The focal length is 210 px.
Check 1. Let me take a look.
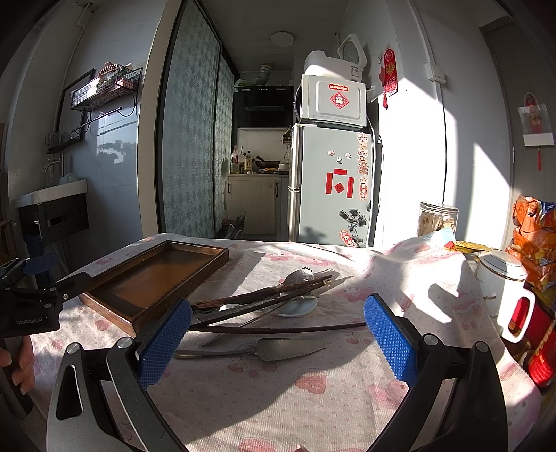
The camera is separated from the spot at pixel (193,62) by 102.7 centimeters.
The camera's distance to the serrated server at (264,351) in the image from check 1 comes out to 20.8 centimeters.
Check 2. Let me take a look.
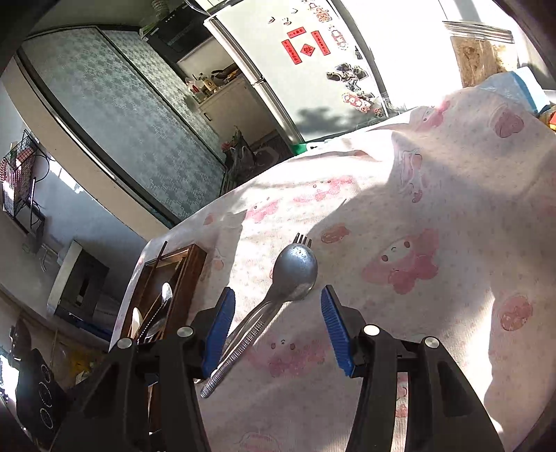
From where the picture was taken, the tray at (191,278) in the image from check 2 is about 27.6 centimeters away.
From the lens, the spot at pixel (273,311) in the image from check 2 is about 19.0 centimeters away.
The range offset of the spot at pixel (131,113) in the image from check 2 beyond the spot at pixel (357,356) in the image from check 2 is 82.3 centimeters.
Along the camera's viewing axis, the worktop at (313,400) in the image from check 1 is 14.7 centimeters out.
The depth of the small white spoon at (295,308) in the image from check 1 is 27.9 centimeters.
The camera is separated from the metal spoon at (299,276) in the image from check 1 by 35.3 centimeters.
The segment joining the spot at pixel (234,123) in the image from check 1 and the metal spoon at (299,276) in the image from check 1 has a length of 265.3 centimeters.
